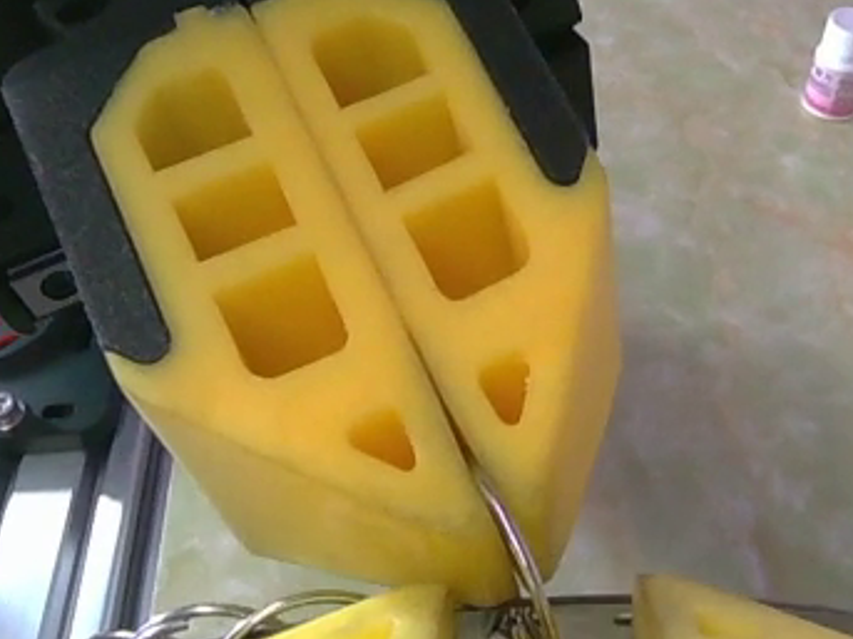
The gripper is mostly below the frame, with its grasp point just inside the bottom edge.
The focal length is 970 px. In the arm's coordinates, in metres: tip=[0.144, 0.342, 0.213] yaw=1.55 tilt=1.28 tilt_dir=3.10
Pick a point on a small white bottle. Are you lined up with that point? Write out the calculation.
Small white bottle: at (844, 60)
Spot straight below the gripper: (544, 627)
Error right in the picture ≈ 0.161 m
Error up in the picture ≈ 0.367 m
Picture right, in the arm's axes = (cos(yaw), sin(yaw)) = (cos(1.55), sin(1.55)) = (0.021, 1.000)
Picture up, in the arm's axes = (-sin(yaw), cos(yaw)) = (-1.000, 0.021)
Move = error right * picture right + error up * picture up = 0.161 * (0.021, 1.000) + 0.367 * (-1.000, 0.021) = (-0.364, 0.169) m
New position = tip + move = (0.144, 0.342) + (-0.364, 0.169) = (-0.220, 0.511) m
Length of the move = sqrt((-0.364)^2 + 0.169^2) = 0.401 m
Lined up (within 0.02 m)? 0.401 >= 0.02, so no
